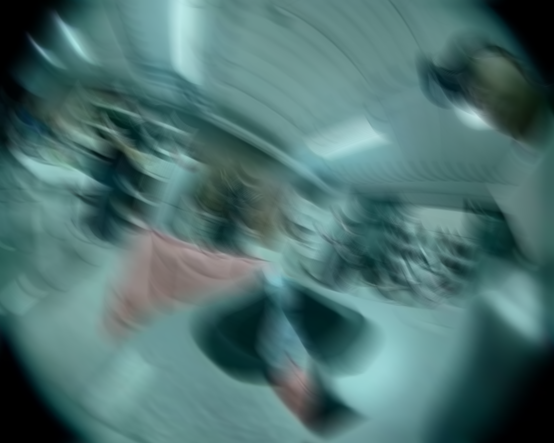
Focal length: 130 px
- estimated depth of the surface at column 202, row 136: 2.27 meters.
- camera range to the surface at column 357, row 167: 2.61 meters.
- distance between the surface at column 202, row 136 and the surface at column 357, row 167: 3.46 meters.
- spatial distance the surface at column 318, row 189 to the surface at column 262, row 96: 2.78 meters.
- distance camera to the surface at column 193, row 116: 2.08 meters.
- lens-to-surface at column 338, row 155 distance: 2.52 meters.
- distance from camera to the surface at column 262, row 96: 1.70 meters.
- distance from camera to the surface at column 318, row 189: 3.79 meters.
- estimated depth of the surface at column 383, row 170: 2.22 meters.
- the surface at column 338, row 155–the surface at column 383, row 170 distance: 0.99 meters.
